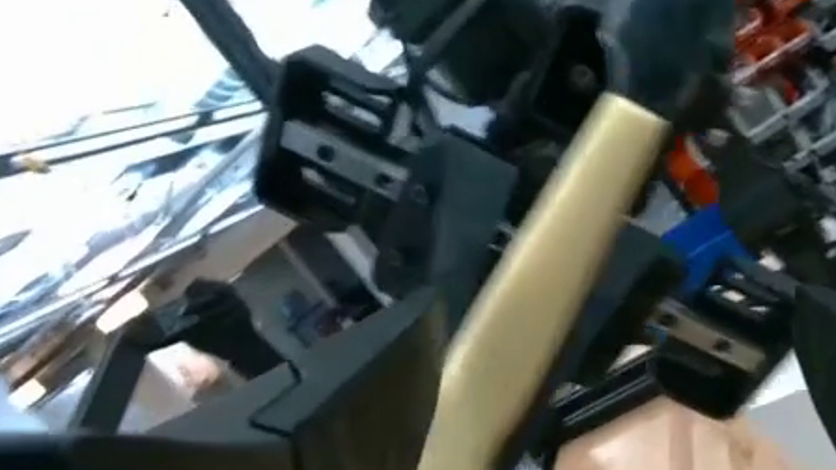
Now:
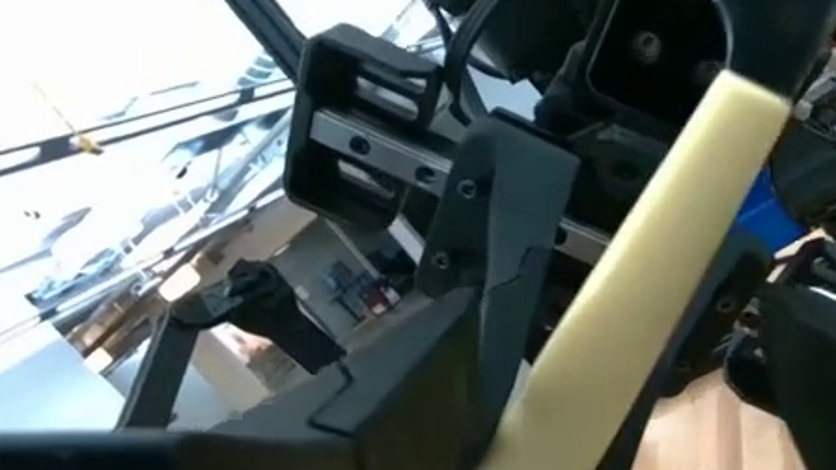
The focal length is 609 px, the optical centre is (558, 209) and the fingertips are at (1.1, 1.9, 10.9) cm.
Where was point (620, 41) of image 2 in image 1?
[560, 72]
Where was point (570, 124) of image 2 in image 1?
[513, 140]
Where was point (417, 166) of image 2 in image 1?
[376, 174]
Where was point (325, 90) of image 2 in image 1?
[296, 103]
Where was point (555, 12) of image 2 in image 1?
[507, 45]
